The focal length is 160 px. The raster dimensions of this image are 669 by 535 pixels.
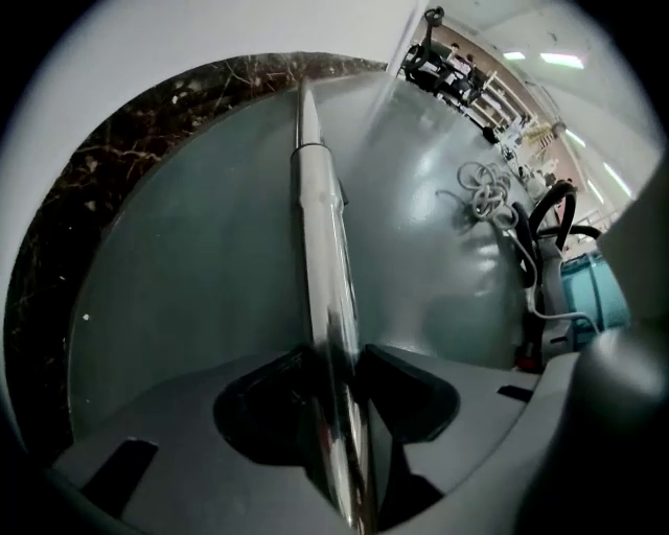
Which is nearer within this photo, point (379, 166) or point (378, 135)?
point (379, 166)

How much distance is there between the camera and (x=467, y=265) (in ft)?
0.637

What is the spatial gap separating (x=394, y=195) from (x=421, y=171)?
11.1cm

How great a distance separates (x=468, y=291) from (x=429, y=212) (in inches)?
5.00

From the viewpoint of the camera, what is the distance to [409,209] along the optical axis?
19.9cm

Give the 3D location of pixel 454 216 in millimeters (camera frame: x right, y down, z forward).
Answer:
(200, -87, 220)

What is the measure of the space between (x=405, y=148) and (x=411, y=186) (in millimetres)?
115

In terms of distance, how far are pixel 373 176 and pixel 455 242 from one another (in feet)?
0.511

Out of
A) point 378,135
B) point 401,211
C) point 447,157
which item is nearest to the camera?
point 401,211

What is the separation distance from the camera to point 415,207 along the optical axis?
0.203 meters

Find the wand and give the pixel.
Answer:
[319,230]

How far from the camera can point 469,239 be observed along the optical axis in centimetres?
21.3

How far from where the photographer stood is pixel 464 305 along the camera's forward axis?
17.3cm

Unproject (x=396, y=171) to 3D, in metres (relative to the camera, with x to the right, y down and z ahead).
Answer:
(0.098, -0.153, 0.216)

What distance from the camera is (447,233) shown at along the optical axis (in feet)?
0.666

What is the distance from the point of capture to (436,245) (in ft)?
0.626

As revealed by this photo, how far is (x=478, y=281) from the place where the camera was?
0.190 metres
